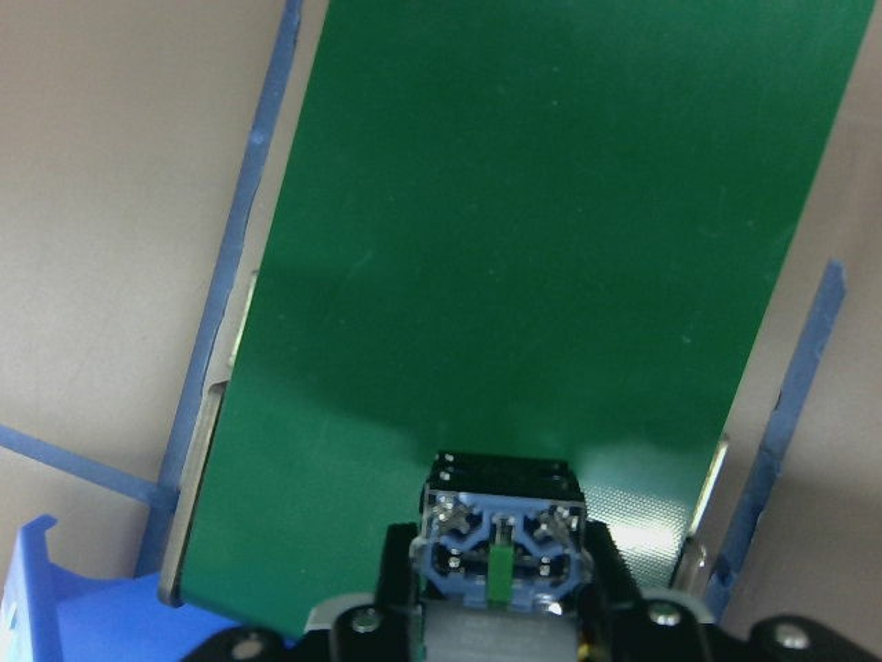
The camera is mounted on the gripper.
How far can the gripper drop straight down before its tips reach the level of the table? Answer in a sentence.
The fingertips are 0.11 m off the table.
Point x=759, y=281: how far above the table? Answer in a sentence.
Relative to the table, the height of point x=759, y=281 is 0.07 m.
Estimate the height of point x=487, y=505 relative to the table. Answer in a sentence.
Relative to the table, the height of point x=487, y=505 is 0.13 m.
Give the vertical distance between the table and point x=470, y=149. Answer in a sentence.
Measured up from the table, point x=470, y=149 is at 0.07 m.
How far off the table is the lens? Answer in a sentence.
The lens's height over the table is 0.26 m.
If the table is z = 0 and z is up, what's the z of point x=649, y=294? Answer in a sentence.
Relative to the table, the height of point x=649, y=294 is 0.07 m.
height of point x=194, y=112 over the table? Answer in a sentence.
Point x=194, y=112 is 0.00 m above the table.
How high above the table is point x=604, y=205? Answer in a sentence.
Measured up from the table, point x=604, y=205 is at 0.07 m.
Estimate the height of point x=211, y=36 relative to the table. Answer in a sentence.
Measured up from the table, point x=211, y=36 is at 0.00 m.
